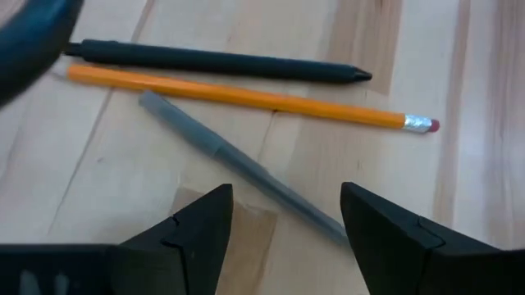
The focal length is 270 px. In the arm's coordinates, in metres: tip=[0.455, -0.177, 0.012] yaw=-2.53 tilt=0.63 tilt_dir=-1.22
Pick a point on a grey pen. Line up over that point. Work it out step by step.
Grey pen: at (242, 168)
Where the gripper would land: (281, 199)
Offset right in the image ≈ -0.018 m
Offset up in the image ≈ 0.014 m
Image right, in the arm's axes = (cos(yaw), sin(yaw)) = (cos(-2.53), sin(-2.53)) = (-0.819, -0.574)
Image up, in the arm's axes = (-sin(yaw), cos(yaw)) = (0.574, -0.819)
Move = offset right × image right + offset up × image up = -0.018 × (-0.819, -0.574) + 0.014 × (0.574, -0.819) = (0.023, -0.001) m
Goal = tip + move = (0.455, -0.177) + (0.023, -0.001) = (0.478, -0.178) m
Distance to move = √(0.023² + (-0.001)²) = 0.023 m
Lined up before the move (within 0.02 m)? 0.023 ≥ 0.02, so no
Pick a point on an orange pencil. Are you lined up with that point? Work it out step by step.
Orange pencil: at (246, 98)
Where the gripper would land: (281, 199)
Offset right in the image ≈ -0.017 m
Offset up in the image ≈ 0.046 m
Image right, in the arm's axes = (cos(yaw), sin(yaw)) = (cos(-2.53), sin(-2.53)) = (-0.819, -0.574)
Image up, in the arm's axes = (-sin(yaw), cos(yaw)) = (0.574, -0.819)
Move = offset right × image right + offset up × image up = -0.017 × (-0.819, -0.574) + 0.046 × (0.574, -0.819) = (0.040, -0.028) m
Goal = tip + move = (0.455, -0.177) + (0.040, -0.028) = (0.495, -0.205) m
Distance to move = √(0.040² + (-0.028)²) = 0.049 m
Lined up (within 0.02 m)? 0.049 ≥ 0.02, so no
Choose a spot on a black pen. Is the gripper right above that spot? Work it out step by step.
Black pen: at (217, 59)
Where the gripper would land: (281, 199)
Offset right in the image ≈ -0.032 m
Offset up in the image ≈ 0.064 m
Image right, in the arm's axes = (cos(yaw), sin(yaw)) = (cos(-2.53), sin(-2.53)) = (-0.819, -0.574)
Image up, in the arm's axes = (-sin(yaw), cos(yaw)) = (0.574, -0.819)
Move = offset right × image right + offset up × image up = -0.032 × (-0.819, -0.574) + 0.064 × (0.574, -0.819) = (0.063, -0.034) m
Goal = tip + move = (0.455, -0.177) + (0.063, -0.034) = (0.518, -0.211) m
Distance to move = √(0.063² + (-0.034)²) = 0.072 m
Lined up (within 0.02 m)? 0.072 ≥ 0.02, so no
